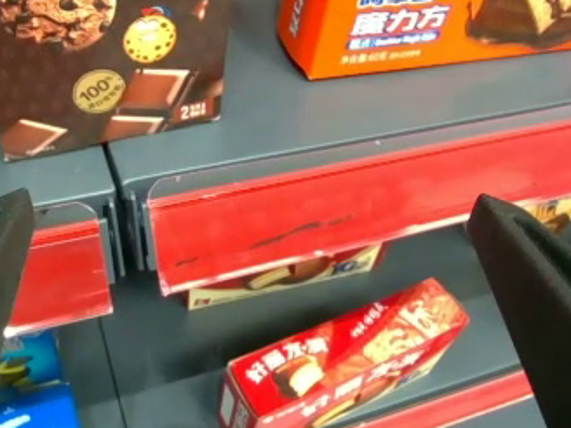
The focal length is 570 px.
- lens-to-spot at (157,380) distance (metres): 0.564
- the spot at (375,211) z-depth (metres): 0.251
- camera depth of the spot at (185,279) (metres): 0.225
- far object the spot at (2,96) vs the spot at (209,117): spot at (209,117)
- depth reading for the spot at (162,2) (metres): 0.188
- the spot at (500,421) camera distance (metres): 0.788
